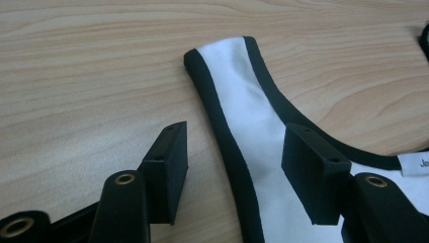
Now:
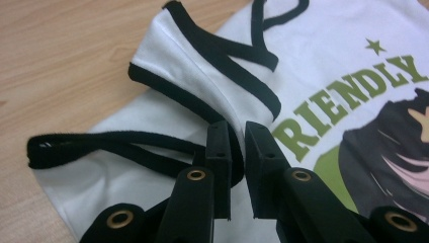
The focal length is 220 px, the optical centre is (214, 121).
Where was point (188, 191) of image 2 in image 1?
on the gripper
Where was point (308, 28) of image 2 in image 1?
out of view
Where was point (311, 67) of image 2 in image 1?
out of view
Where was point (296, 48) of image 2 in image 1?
out of view
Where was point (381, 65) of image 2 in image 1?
out of view
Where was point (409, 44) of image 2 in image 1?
out of view
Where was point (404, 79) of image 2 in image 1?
out of view
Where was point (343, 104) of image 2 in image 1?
out of view
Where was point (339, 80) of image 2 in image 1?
out of view
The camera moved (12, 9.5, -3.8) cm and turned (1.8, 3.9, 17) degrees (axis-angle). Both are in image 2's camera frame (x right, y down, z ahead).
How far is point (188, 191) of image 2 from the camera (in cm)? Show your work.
Same point in image 1: it moves with the camera, so can't triangulate
Estimated depth ≈ 6.0 cm
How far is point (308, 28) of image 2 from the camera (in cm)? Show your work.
Same point in image 1: out of view, so can't triangulate
Estimated depth ≈ 19.0 cm
